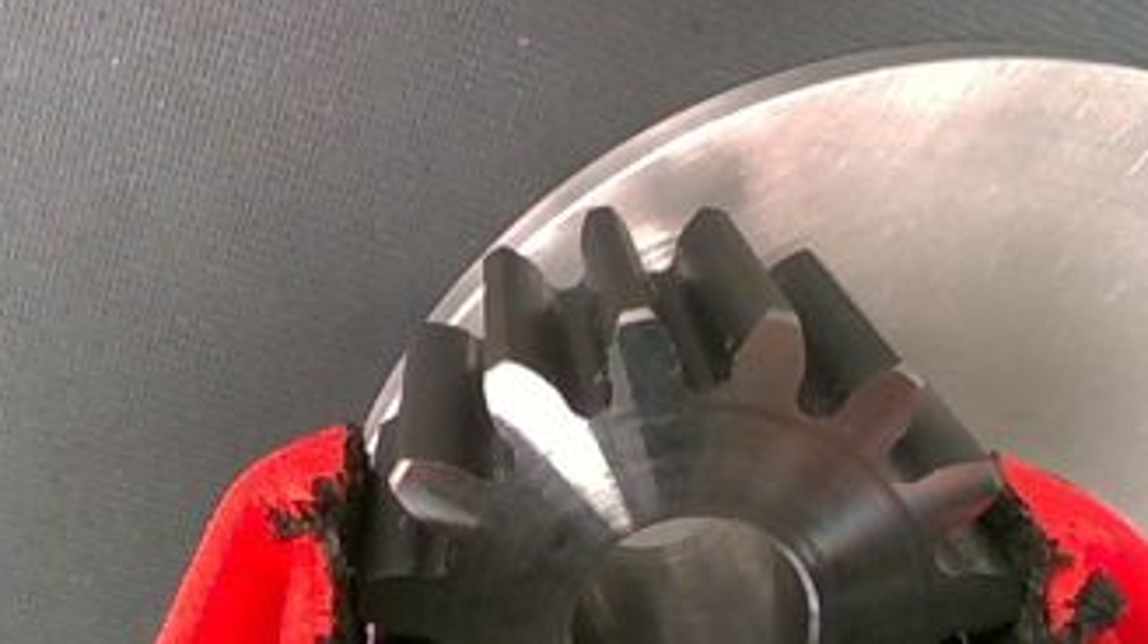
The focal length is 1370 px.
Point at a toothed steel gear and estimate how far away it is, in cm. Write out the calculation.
Pixel: (673, 558)
Edges: (365, 561), (988, 561)
Span in the image = 988 - 365 = 623 px
True span ~ 3.8 cm
Distance from the camera = focal length * true span / span in the image = 1370 * 3.8 / 623 = 8.4 cm
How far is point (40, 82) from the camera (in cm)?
12.9
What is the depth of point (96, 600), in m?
0.144
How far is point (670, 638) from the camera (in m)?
0.085
